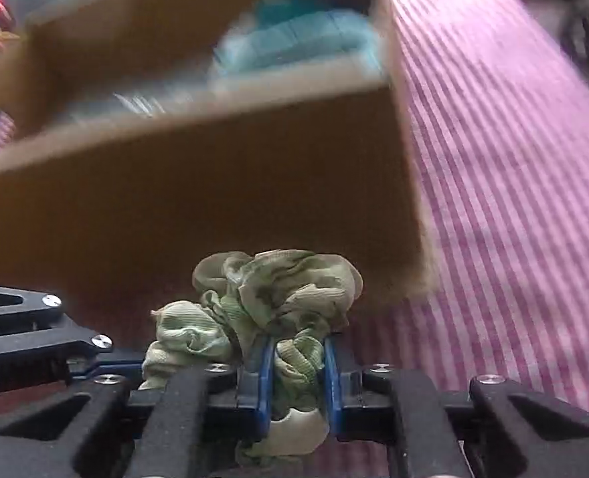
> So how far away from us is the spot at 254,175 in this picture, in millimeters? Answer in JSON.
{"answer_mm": 201}
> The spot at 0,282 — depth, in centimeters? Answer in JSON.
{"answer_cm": 29.6}
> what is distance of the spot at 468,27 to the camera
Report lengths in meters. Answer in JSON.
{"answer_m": 0.385}
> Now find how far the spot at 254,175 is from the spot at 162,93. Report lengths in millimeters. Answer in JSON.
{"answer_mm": 247}
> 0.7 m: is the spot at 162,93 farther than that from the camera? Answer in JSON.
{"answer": false}
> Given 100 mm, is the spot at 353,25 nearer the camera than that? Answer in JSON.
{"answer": false}
